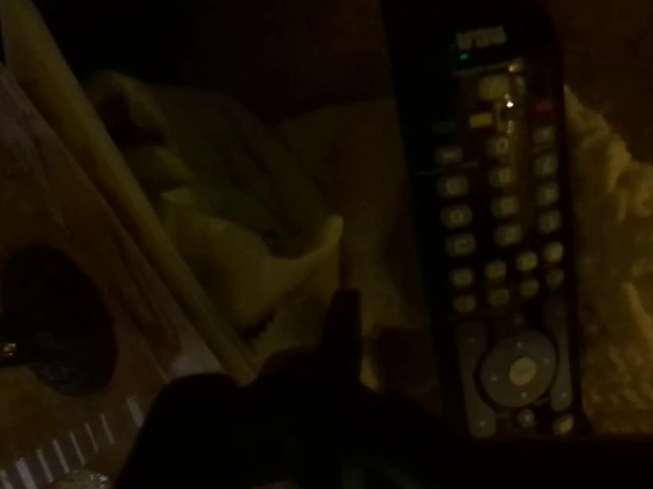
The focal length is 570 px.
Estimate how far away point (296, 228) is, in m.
0.19
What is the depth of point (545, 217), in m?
0.16
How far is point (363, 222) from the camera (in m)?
0.17
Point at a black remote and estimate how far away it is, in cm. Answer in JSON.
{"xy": [471, 34], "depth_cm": 14.5}
